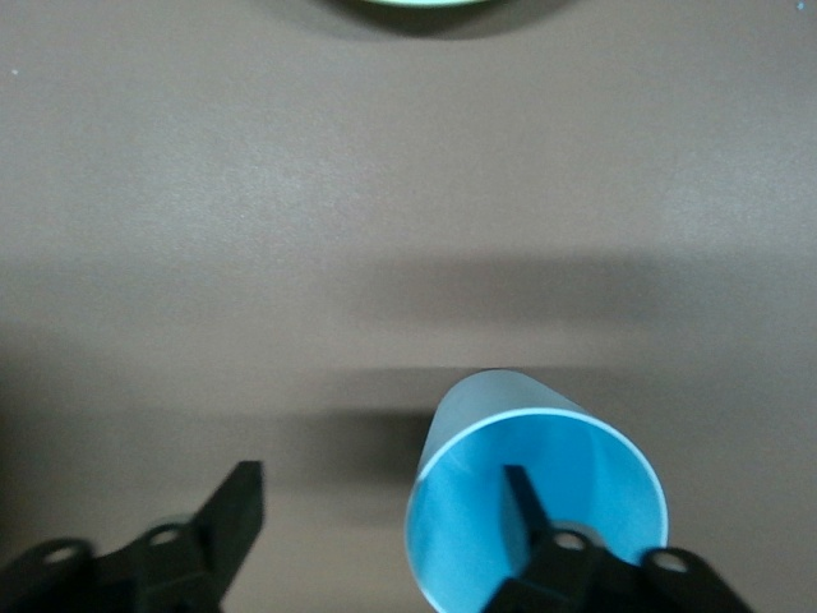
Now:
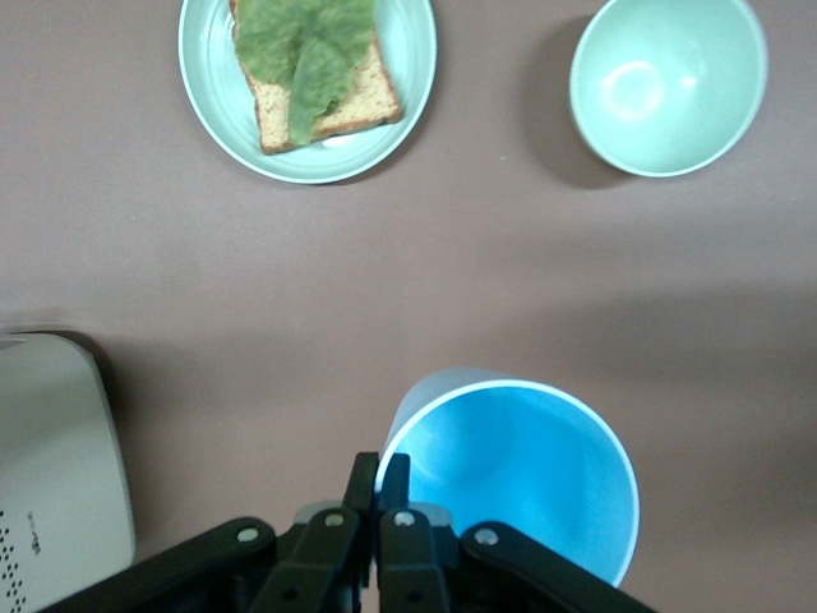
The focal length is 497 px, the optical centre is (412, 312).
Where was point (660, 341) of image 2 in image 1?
out of view
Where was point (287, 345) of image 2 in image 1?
[312, 362]
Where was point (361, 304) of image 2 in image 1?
[471, 292]
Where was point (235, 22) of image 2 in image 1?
out of view
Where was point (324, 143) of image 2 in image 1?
out of view
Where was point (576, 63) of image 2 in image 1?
out of view
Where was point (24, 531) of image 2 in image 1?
out of view
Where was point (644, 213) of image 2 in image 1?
out of view
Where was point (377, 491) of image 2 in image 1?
on the gripper
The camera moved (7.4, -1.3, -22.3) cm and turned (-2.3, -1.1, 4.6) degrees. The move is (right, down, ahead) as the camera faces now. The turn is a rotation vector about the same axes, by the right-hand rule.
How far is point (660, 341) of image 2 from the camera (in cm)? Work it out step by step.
Match in image 1: out of view, so can't triangulate
Depth by eye ≈ 43.8 cm
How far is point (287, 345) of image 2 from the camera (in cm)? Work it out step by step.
Match in image 1: (312, 362)
Lens distortion: small
With the camera's turn undone = (312, 362) rotated by (2.3, 1.1, -4.6) degrees = (326, 349)
Parallax in x = 326 − 287 = 39 px
Pixels from centre = 326 − 412 = -86 px
Depth = (focal length × move right − pixels from centre × move ahead) / parallax = (497 × 7.4 − (-86) × (-22.3)) / 39 = (3677.8 − 1917.8) / 39 = 1760 / 39 = 45.1 cm
